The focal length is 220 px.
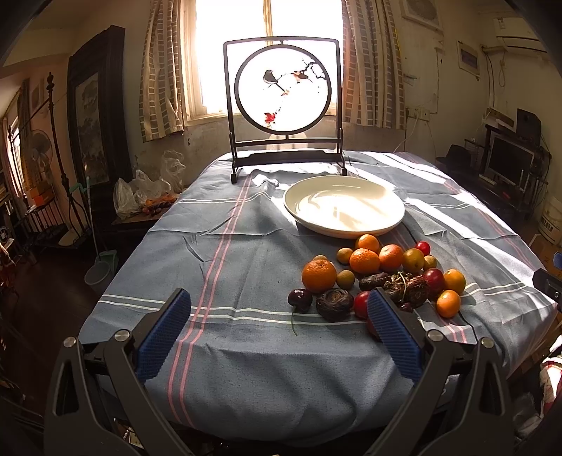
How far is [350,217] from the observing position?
41.7 centimetres

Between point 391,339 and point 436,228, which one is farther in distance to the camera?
point 436,228

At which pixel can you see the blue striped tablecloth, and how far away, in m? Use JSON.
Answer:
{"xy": [228, 266], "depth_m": 0.325}

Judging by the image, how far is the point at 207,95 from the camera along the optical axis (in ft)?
3.968

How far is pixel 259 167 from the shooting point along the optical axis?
0.721 meters

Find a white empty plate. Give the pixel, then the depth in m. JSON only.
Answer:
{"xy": [344, 205], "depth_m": 0.460}

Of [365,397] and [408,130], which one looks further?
[408,130]

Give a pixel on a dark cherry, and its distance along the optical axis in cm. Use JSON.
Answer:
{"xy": [299, 300], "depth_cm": 24.6}

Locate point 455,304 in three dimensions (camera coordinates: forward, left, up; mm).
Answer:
(192, -223, -94)

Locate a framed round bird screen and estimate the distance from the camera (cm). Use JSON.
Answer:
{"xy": [282, 101], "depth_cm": 57.5}

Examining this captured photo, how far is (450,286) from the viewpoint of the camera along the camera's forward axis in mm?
222

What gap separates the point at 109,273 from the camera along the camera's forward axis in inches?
48.28

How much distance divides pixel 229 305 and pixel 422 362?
0.795ft

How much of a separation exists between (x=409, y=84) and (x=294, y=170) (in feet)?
3.882

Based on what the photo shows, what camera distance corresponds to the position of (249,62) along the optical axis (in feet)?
1.598

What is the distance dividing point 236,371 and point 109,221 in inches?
63.72

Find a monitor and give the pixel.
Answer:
[505,161]

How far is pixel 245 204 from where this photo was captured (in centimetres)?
49.1

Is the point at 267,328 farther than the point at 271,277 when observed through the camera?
No

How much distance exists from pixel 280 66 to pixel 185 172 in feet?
3.604

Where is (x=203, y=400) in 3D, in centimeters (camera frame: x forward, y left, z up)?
(14.7, 7.1, -16.1)

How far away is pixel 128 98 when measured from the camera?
3.481ft
